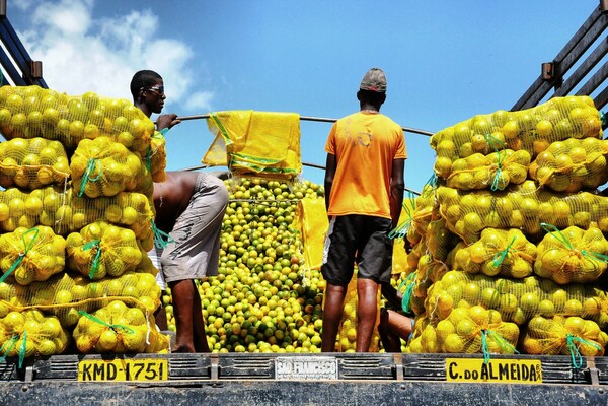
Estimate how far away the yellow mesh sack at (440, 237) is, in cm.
374.8
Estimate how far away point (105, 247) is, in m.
3.240
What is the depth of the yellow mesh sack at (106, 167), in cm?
324.2
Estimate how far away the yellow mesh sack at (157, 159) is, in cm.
368.9
